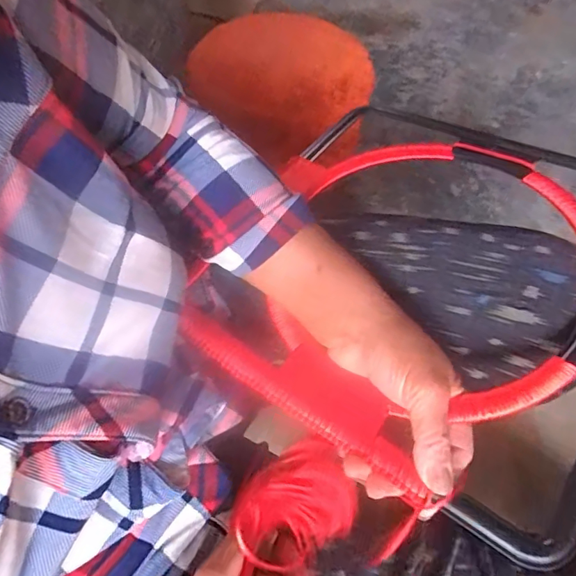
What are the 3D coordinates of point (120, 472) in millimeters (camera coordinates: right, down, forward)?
(-103, 113, 308)

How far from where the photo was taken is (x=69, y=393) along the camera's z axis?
25.7cm

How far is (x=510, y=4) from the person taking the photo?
113.6 cm

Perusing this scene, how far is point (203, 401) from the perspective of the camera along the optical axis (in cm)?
34.6

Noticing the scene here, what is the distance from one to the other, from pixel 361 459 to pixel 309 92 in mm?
568

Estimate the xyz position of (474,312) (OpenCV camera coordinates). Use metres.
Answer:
(0.140, 0.017, 0.347)

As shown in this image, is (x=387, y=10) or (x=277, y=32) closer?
(x=277, y=32)

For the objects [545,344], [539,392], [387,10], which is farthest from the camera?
[387,10]

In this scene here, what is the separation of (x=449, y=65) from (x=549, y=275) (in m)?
0.926

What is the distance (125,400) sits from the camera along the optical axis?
0.898 feet

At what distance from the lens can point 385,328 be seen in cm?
30.9

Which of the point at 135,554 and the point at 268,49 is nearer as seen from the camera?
the point at 135,554

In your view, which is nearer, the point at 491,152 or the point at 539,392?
the point at 539,392

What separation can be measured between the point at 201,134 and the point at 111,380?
0.183 m

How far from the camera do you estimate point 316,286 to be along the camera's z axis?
0.340m

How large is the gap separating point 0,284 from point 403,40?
1.198m

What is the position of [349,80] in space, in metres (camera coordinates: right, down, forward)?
(0.100, -0.336, 0.724)

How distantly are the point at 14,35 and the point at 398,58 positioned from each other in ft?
3.662

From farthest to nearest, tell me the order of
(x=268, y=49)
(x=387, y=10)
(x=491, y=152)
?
(x=387, y=10) > (x=268, y=49) > (x=491, y=152)

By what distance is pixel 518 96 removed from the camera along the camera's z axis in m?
1.015

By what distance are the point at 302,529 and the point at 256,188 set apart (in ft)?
0.833

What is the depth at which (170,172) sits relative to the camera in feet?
1.129

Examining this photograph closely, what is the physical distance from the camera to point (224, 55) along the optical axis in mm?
752
